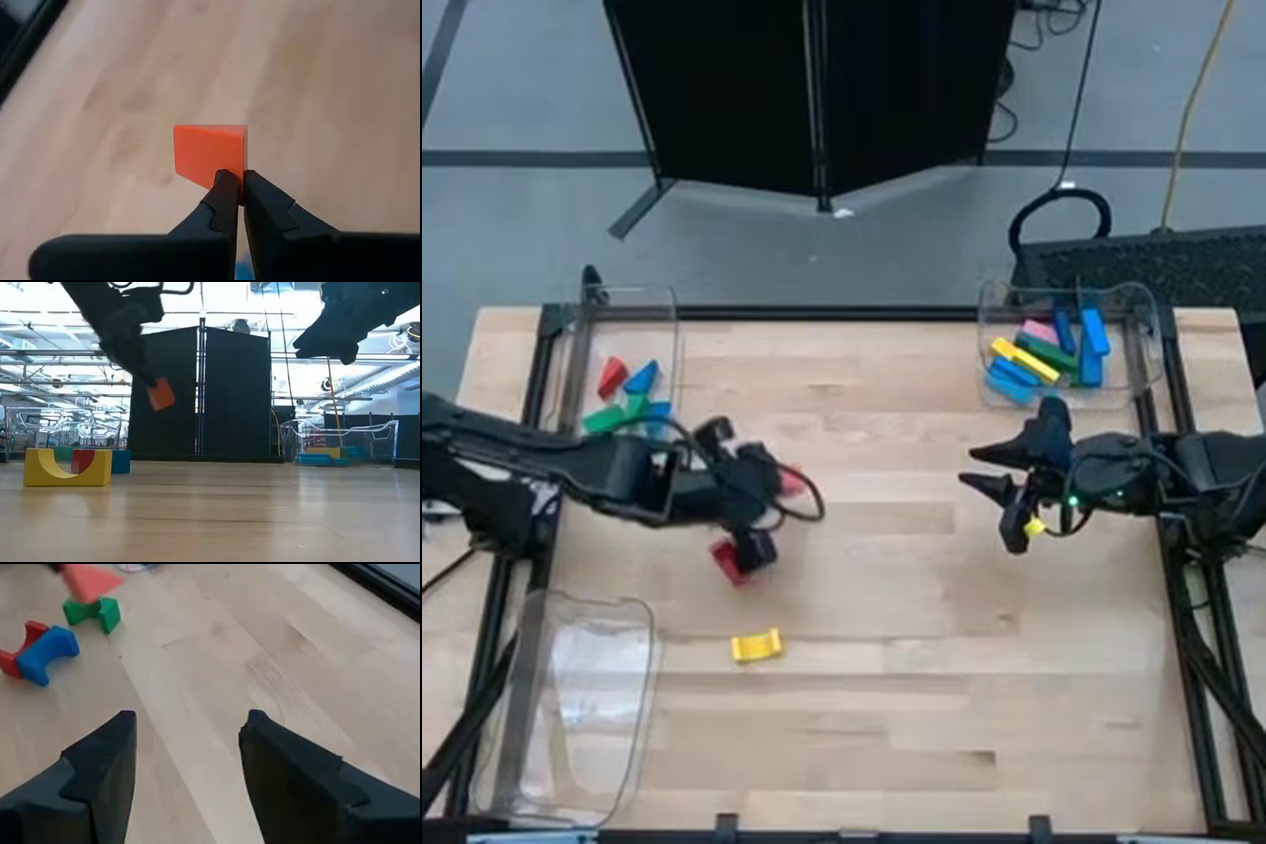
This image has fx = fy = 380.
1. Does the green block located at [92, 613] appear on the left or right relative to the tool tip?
left
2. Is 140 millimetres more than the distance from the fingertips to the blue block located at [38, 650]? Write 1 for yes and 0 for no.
0
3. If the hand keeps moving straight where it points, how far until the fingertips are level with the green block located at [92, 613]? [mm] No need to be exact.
362
